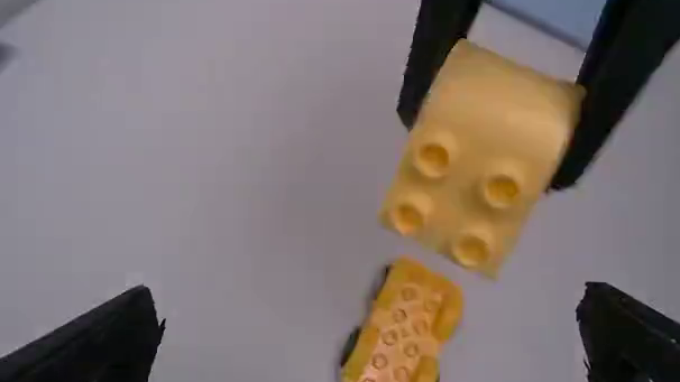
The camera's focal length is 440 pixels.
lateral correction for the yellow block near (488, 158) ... Right
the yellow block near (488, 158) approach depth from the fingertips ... 1.3cm
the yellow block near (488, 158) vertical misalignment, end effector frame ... 3.0cm up
